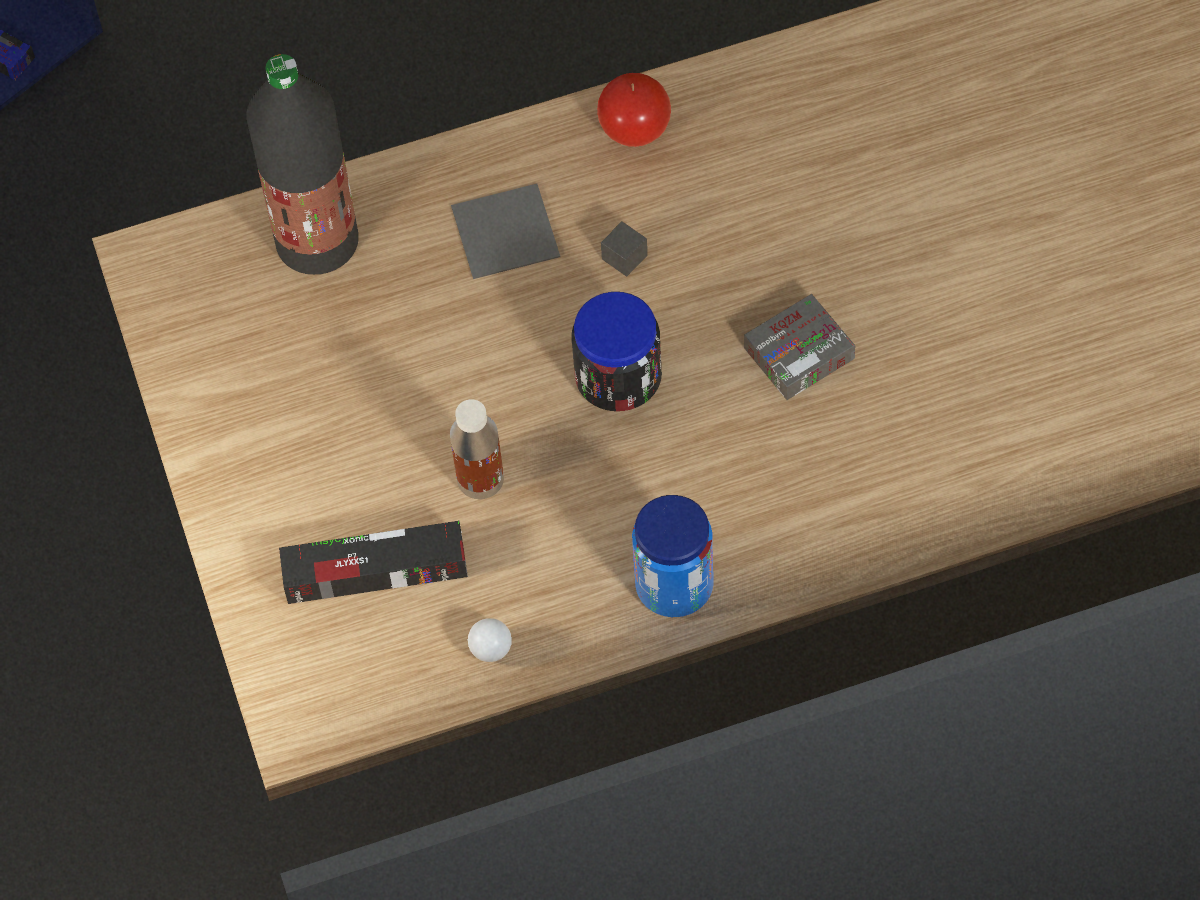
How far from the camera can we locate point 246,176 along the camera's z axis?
4508 millimetres

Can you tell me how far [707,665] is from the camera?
4137mm

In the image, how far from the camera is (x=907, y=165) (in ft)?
11.830

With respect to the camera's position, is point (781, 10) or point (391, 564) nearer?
point (391, 564)

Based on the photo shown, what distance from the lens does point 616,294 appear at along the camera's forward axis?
11.234ft

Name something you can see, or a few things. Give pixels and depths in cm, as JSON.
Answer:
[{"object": "cube", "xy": [624, 248], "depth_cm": 353.0}, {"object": "jar", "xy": [616, 351], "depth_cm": 339.2}]

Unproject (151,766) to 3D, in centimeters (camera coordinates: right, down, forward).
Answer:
(-53.8, 38.0, 410.2)

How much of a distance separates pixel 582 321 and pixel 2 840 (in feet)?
3.677

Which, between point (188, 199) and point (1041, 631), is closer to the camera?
point (1041, 631)

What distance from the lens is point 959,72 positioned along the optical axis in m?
3.661

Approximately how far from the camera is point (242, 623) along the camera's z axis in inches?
132.91

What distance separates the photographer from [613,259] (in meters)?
3.544

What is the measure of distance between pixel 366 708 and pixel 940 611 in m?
1.053

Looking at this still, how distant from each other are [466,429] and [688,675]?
889 mm

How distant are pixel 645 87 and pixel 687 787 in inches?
32.66

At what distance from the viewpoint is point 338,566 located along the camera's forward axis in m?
3.360

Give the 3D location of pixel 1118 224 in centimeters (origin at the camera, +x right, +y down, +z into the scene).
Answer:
(54.0, -23.5, 356.0)

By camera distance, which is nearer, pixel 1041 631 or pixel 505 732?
pixel 1041 631
